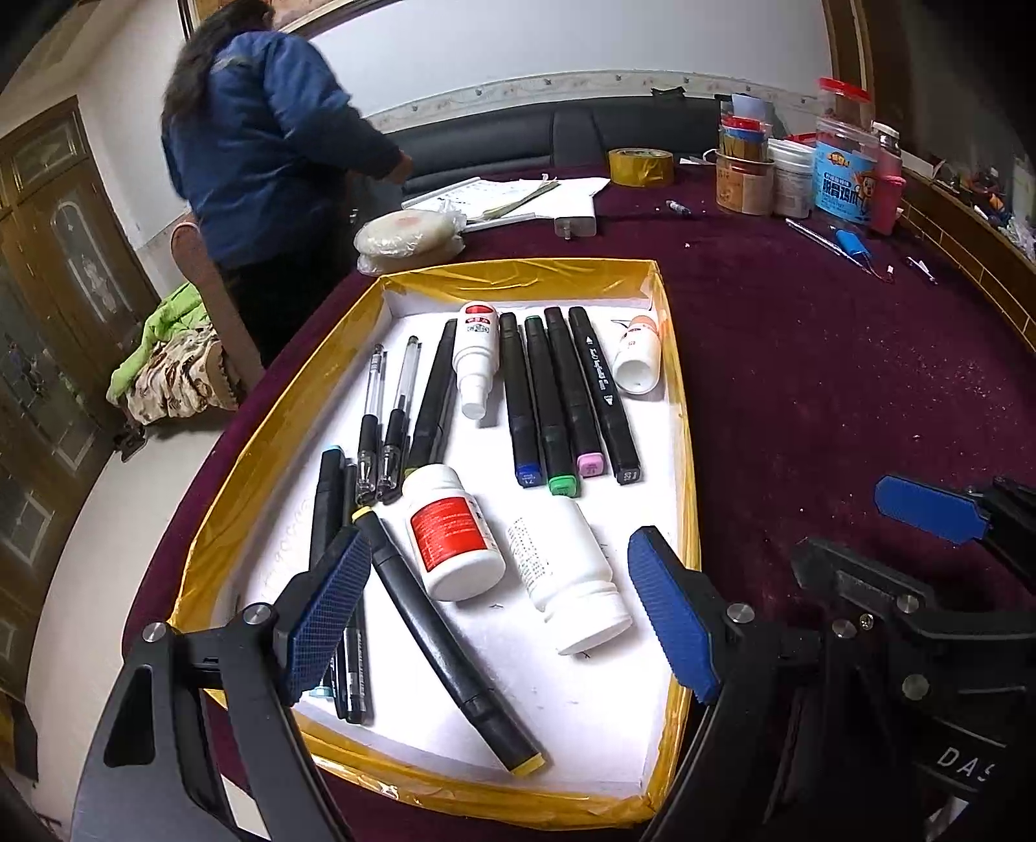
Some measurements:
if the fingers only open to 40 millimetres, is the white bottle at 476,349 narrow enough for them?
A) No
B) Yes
B
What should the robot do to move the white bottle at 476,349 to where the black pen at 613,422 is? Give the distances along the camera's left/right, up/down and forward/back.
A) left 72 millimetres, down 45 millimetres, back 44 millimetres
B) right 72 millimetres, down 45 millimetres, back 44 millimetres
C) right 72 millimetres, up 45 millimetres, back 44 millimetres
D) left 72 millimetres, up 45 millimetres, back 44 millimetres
B
